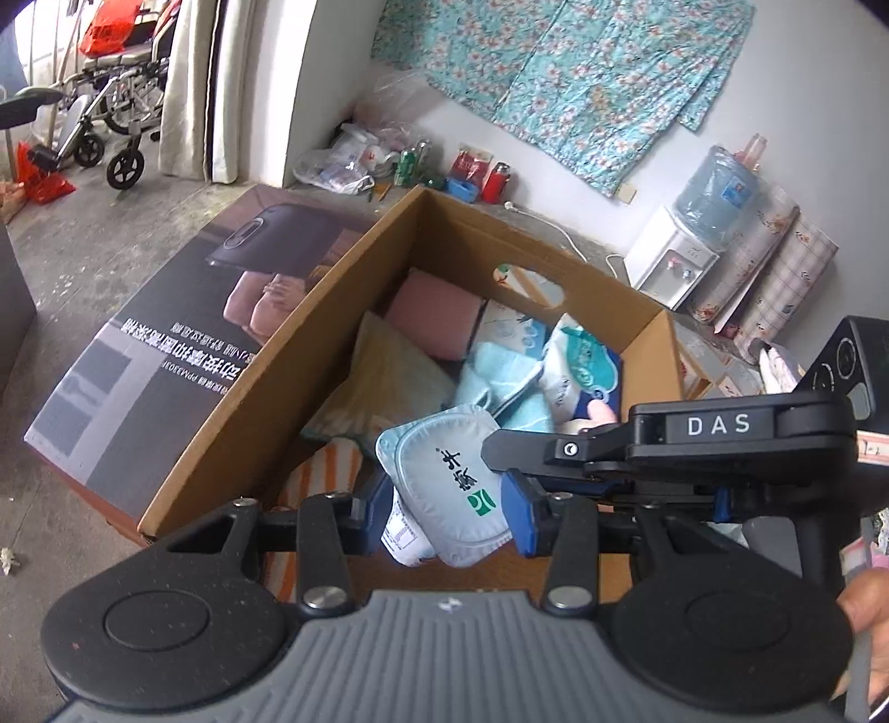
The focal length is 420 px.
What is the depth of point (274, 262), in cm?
48.9
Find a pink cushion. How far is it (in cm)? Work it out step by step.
Location: (433, 312)
Edges: (394, 298), (471, 334)
Size in pixels = sqrt((471 - 394)^2 + (334 - 298)^2) = 85 px
Real size: about 8.2 cm
Distance = focal length * real size / size in pixels = 420 * 8.2 / 85 = 40.5 cm
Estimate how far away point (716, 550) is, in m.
0.069
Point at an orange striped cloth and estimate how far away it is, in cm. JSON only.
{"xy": [331, 470], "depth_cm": 25.7}
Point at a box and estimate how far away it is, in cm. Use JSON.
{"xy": [248, 445], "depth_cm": 21.1}
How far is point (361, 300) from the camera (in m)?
0.332
